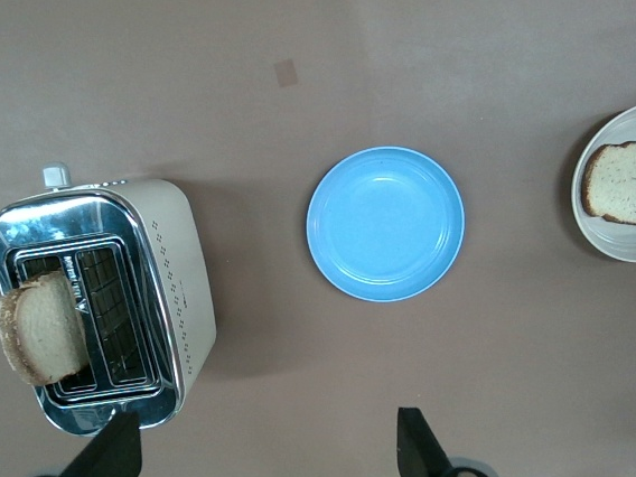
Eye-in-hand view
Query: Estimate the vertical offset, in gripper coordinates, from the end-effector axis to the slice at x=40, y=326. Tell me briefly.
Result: It's 0.9 inches down in the gripper's frame.
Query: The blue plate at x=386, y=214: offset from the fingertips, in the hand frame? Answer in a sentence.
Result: The blue plate is 4.8 inches to the right, 3.0 inches up and 15.9 inches forward.
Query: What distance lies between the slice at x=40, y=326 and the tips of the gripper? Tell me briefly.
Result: The slice at x=40, y=326 is 12.6 inches away.
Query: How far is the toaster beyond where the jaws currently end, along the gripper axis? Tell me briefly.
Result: 9.3 inches in the pointing direction.
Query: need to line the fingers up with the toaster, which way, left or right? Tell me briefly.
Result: I'd say left.
